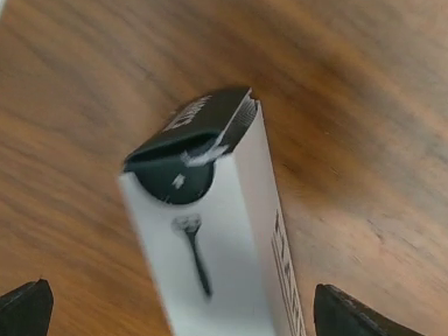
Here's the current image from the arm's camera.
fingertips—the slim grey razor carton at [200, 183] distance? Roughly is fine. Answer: about 4 cm
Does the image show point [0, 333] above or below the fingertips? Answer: below
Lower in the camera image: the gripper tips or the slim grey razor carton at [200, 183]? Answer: the gripper tips
